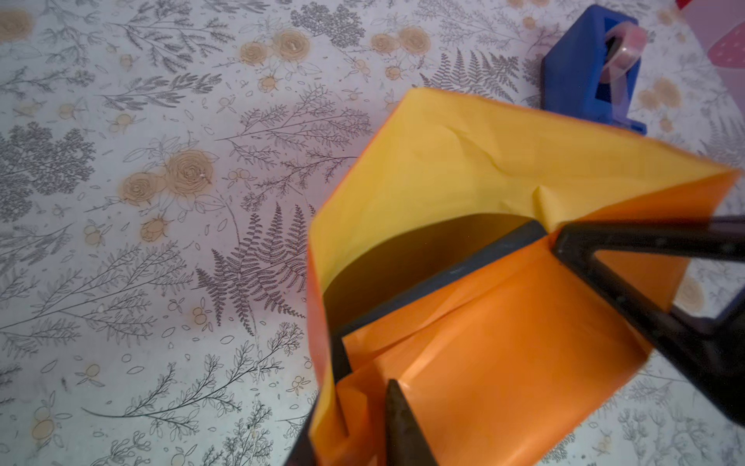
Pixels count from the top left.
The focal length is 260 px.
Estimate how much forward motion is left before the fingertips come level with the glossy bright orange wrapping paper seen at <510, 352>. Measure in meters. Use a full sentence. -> Looking down the gripper's axis, the fingertips are behind the glossy bright orange wrapping paper seen at <510, 352> by 0.009 m.
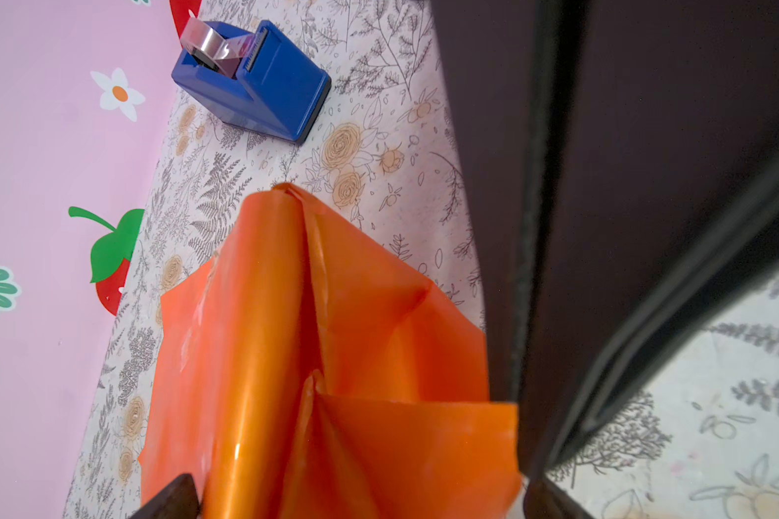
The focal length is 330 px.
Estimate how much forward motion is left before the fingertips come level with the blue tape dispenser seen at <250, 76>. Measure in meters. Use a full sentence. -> Looking down the gripper's axis, the fingertips are behind the blue tape dispenser seen at <250, 76> by 0.224 m.
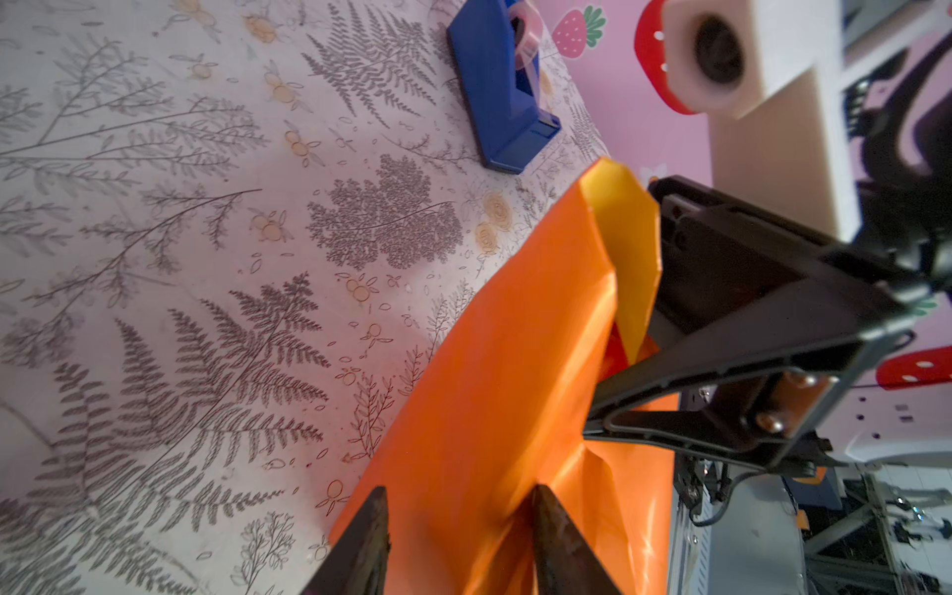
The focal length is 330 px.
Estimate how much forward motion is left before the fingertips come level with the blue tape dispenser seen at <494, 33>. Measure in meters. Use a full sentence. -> Looking down the gripper's axis, the fingertips are behind the blue tape dispenser seen at <494, 33> by 0.317 m.
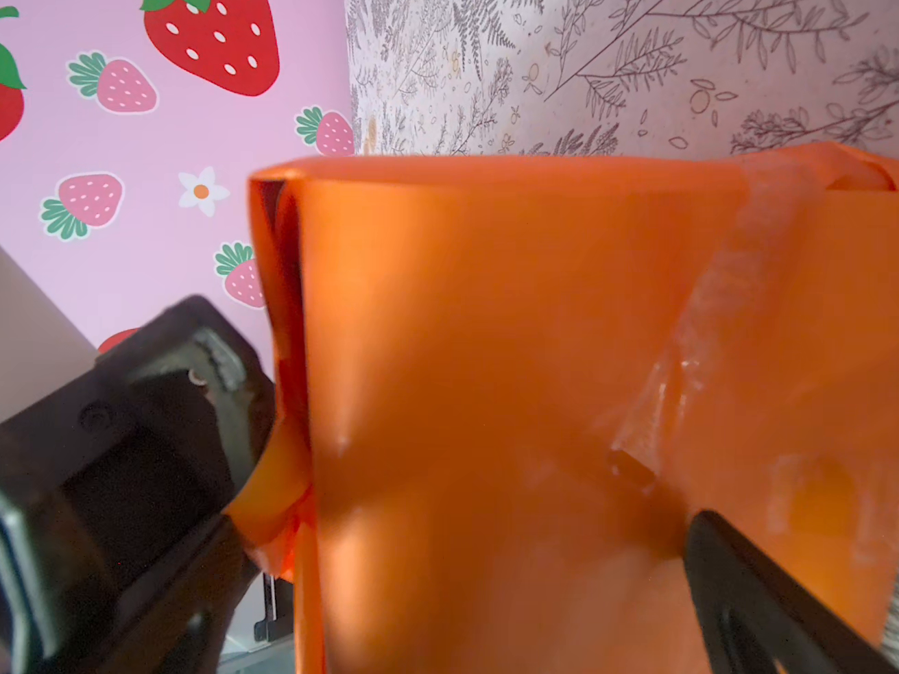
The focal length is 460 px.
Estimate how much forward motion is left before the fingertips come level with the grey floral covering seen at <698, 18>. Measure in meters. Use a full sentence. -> Looking down the gripper's axis, the fingertips are behind the grey floral covering seen at <698, 18> by 0.114 m.
